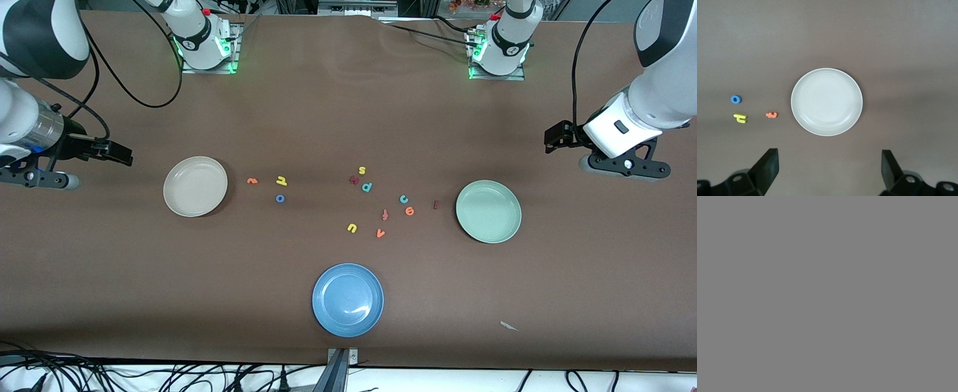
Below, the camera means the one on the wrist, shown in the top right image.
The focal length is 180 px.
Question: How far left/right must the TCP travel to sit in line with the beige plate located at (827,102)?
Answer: About 32 mm left.

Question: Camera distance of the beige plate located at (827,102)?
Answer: That's 507 mm.

